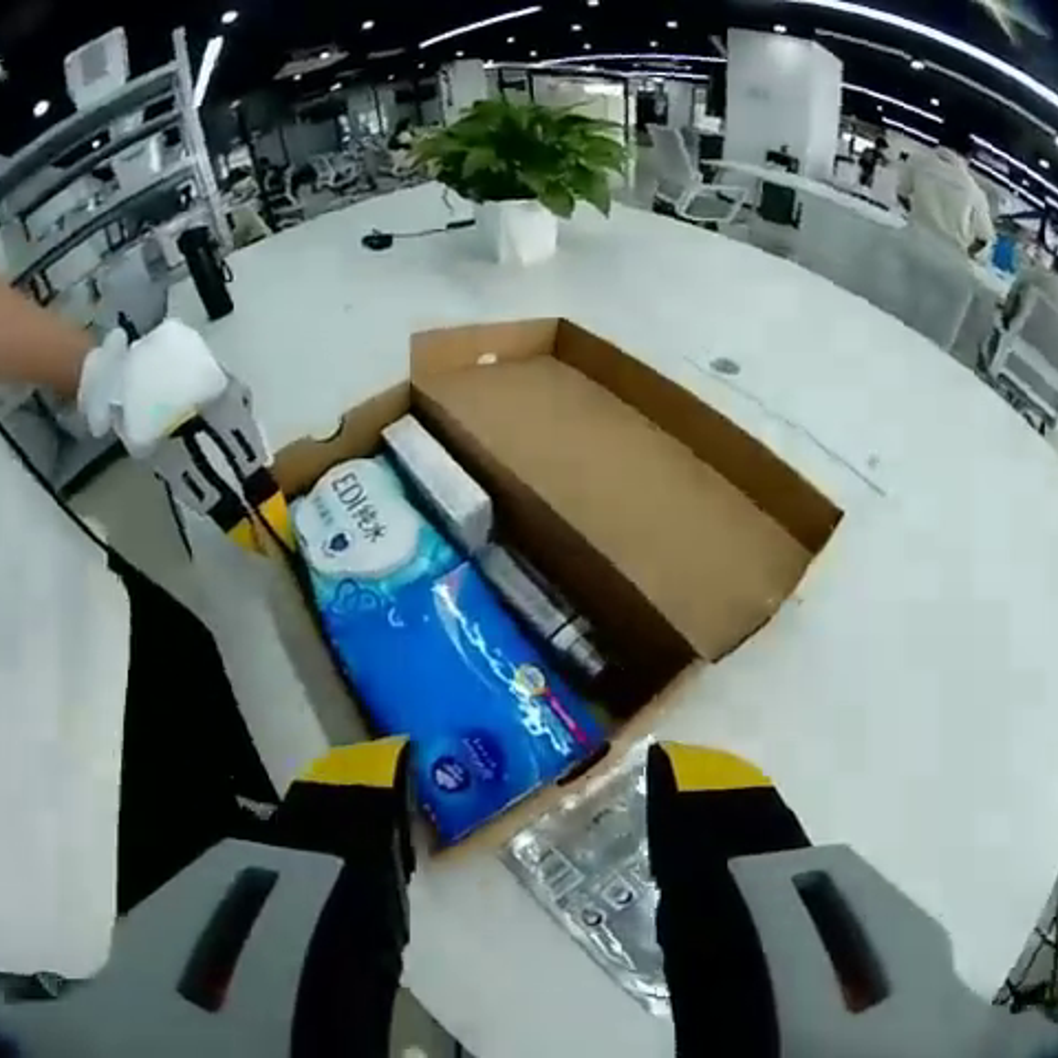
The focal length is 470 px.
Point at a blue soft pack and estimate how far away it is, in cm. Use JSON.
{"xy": [444, 671], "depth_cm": 23.8}
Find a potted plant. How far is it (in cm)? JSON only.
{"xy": [527, 159], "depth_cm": 55.3}
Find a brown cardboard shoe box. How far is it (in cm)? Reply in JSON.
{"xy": [664, 519], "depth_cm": 31.0}
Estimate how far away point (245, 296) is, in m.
0.835
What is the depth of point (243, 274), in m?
0.979
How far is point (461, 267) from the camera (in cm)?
80.9
